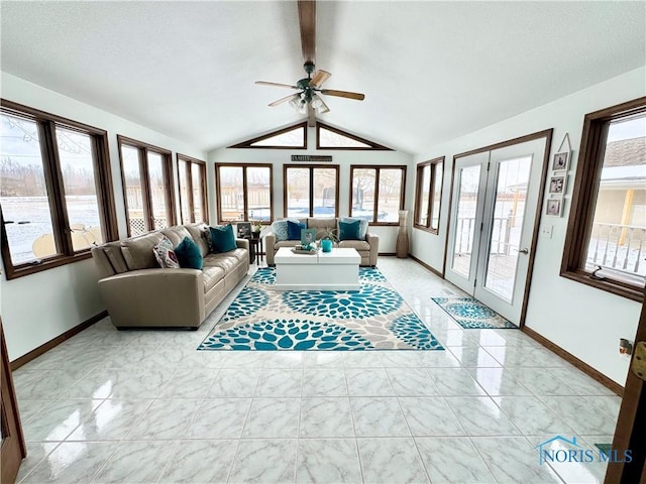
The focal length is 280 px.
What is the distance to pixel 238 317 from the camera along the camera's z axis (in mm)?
3289

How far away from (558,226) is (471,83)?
1.61m

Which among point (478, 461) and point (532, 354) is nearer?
point (478, 461)

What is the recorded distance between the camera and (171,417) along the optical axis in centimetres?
183

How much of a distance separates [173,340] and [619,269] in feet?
12.8

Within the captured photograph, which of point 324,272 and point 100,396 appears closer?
point 100,396

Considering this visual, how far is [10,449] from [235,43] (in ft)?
10.6

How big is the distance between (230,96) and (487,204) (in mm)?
3637

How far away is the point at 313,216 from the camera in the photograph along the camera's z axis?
6625 mm

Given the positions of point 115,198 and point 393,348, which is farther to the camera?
point 115,198

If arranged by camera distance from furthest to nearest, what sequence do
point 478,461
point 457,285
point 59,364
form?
point 457,285, point 59,364, point 478,461

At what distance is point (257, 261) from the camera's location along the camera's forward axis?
5734 mm

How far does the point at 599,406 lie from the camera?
1.96 m

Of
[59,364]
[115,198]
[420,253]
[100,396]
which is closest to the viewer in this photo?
[100,396]

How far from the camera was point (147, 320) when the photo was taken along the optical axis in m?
2.93

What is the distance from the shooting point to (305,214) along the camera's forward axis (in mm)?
6629

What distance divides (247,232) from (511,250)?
4.48m

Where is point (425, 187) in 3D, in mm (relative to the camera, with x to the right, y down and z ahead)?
(2146, -1152, 5969)

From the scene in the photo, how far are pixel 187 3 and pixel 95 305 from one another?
306 centimetres

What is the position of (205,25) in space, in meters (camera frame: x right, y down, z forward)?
(-0.95, -1.74, 2.29)

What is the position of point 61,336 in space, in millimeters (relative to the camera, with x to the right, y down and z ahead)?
(-2477, 893, 2695)

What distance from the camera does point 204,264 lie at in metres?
3.89

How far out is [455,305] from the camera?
12.2 feet
